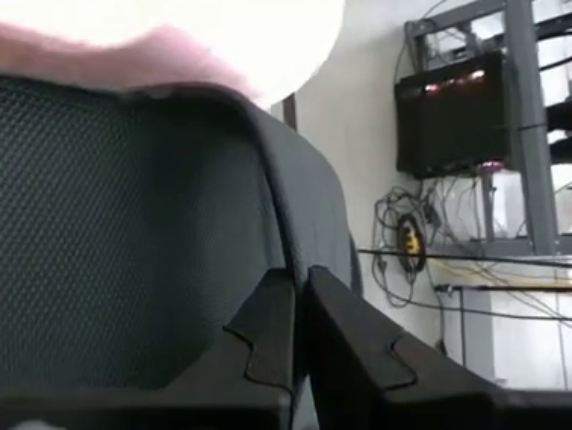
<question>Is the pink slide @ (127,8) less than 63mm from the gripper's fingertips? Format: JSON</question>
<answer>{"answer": false}</answer>
